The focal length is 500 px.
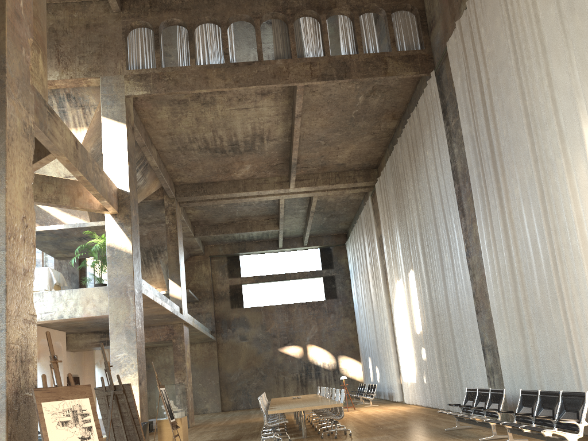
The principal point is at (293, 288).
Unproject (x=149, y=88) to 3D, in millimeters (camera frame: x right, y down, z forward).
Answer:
(-3650, -5055, 12753)

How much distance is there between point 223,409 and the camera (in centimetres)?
2769

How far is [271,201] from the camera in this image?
22.9m

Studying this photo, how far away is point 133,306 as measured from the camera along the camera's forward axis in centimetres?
1176

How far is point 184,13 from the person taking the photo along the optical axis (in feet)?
43.2

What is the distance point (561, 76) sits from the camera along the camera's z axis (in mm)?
7596

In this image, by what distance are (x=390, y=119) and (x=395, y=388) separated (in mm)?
10220

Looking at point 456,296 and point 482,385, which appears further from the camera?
point 456,296

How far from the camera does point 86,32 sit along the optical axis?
13.0m

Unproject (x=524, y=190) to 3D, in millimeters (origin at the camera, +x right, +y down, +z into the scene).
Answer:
(4088, -1745, 8949)

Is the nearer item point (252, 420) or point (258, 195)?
point (252, 420)

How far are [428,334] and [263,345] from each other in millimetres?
14616

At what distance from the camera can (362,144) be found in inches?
714

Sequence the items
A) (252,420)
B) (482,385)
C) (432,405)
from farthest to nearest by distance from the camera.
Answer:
(252,420) > (432,405) > (482,385)

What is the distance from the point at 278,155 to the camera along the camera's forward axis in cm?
1832

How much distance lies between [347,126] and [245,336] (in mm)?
14984

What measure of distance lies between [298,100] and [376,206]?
824cm

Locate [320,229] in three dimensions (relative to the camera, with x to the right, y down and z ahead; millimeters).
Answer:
(1489, -3278, 28146)

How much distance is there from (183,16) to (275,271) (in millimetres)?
45481

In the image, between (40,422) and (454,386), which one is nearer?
(40,422)

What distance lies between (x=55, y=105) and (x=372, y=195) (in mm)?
12900

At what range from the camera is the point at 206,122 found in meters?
15.5

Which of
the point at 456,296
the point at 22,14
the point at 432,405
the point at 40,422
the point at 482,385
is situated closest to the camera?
the point at 40,422
